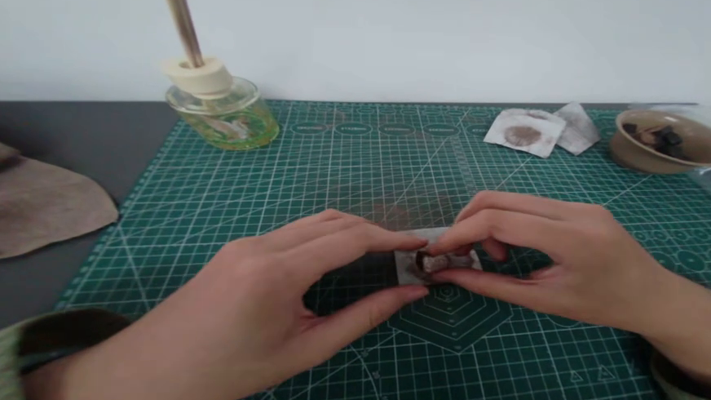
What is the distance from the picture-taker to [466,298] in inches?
6.31

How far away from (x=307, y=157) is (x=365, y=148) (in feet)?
0.192

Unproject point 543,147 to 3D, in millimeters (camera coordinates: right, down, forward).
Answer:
(203, -78, 248)

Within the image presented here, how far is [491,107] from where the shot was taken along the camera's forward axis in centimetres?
31.8

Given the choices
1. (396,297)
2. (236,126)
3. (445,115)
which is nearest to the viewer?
(396,297)

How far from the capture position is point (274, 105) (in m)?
0.335

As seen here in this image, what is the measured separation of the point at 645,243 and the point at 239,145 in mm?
385

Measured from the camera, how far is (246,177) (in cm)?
26.1

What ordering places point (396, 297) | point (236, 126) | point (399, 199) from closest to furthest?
1. point (396, 297)
2. point (399, 199)
3. point (236, 126)

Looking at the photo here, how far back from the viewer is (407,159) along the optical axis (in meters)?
0.263

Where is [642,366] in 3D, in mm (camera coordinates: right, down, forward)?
(181, 142, 115)

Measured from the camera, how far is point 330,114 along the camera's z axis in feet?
1.052

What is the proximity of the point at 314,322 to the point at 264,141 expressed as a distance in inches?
9.23

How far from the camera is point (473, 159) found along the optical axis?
256 mm

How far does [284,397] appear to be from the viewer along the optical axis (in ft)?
0.465

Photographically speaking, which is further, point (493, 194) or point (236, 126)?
point (236, 126)

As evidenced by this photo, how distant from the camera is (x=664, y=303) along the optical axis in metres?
0.086

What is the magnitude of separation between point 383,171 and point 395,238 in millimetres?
134

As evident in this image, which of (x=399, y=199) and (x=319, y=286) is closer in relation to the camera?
(x=319, y=286)

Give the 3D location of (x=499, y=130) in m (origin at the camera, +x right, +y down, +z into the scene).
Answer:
(0.160, -0.105, 0.267)

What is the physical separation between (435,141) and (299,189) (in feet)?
0.523

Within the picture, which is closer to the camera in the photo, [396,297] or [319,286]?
[396,297]

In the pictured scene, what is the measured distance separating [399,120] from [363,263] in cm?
22.5
